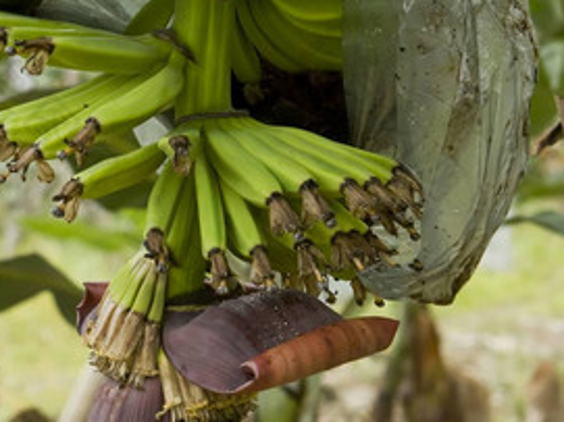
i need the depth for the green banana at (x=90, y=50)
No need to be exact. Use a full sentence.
The camera is separated from the green banana at (x=90, y=50) by 4 ft.
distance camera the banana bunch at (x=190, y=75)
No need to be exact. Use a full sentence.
Measured from the camera, the banana bunch at (x=190, y=75) is 4 ft away.
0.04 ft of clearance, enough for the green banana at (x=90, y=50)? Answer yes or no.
no
